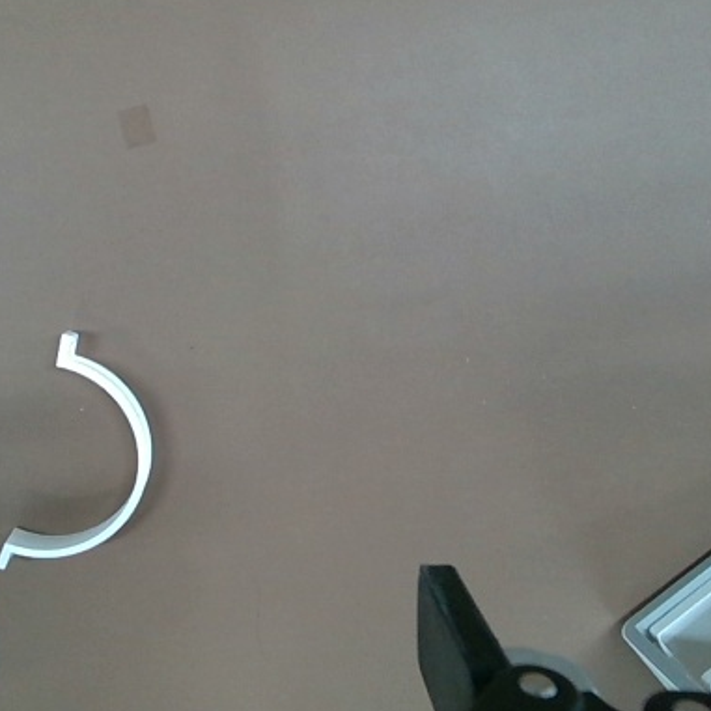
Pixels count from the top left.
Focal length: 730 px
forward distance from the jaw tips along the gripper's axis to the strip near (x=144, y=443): 0.392 m.
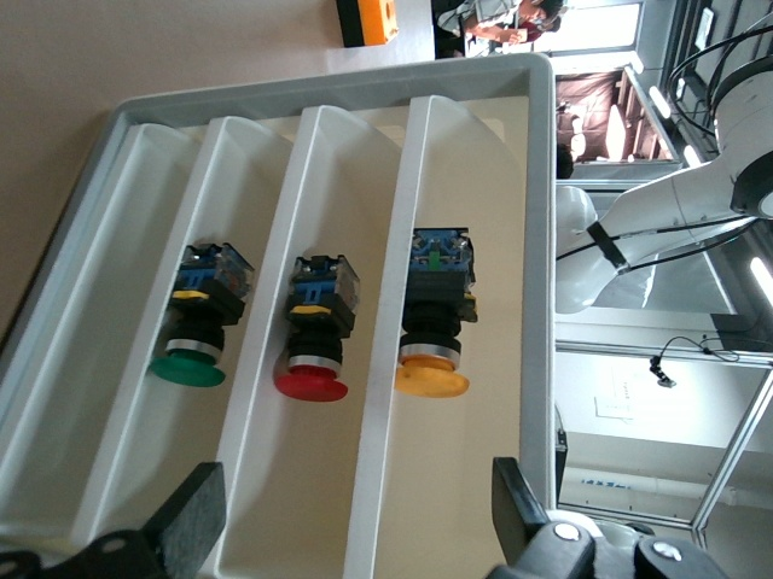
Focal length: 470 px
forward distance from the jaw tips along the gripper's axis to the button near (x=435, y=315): 0.066 m.
